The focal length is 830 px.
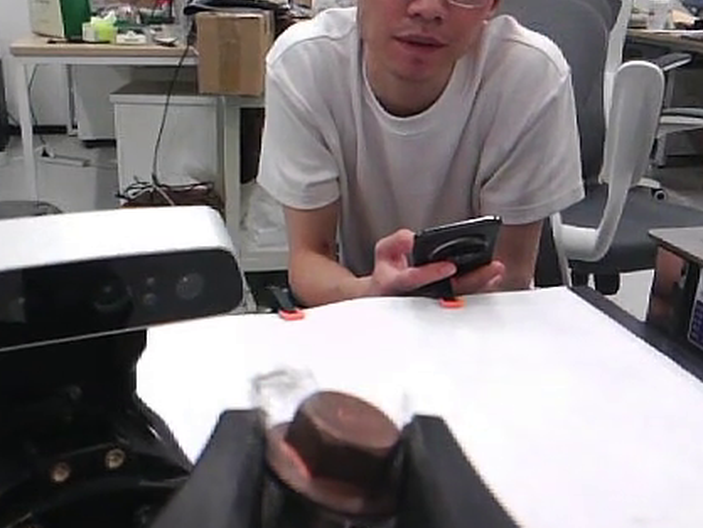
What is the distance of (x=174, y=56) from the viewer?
2.257 meters

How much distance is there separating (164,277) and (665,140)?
343.6 cm

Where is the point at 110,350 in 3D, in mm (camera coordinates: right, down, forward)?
(-62, 22, 210)

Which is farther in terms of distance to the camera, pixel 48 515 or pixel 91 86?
pixel 91 86

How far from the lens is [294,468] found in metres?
0.103

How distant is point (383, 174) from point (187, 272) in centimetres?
78.8

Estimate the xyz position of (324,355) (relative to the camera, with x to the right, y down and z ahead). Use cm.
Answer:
(-2.0, 6.9, 61.9)

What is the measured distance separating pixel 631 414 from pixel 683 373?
0.080 metres

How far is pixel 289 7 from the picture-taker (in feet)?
6.619

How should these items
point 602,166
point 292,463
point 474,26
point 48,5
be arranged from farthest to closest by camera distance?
1. point 48,5
2. point 602,166
3. point 474,26
4. point 292,463

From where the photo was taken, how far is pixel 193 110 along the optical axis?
2.332 meters

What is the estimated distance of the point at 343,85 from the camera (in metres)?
0.938

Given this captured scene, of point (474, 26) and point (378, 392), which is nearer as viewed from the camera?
point (378, 392)

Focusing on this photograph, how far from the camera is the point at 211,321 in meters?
0.672

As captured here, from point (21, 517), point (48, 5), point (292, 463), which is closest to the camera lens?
point (292, 463)

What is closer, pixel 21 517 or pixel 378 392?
pixel 21 517

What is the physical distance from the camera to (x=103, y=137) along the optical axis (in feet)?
9.937

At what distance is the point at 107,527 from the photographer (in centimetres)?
18.9

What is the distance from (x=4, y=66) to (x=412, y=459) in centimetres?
331.8

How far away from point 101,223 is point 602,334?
540 millimetres

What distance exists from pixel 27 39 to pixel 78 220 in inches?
94.43

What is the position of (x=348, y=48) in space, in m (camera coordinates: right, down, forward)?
(-0.004, -0.246, 0.930)

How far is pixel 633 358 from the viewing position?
62.6 cm
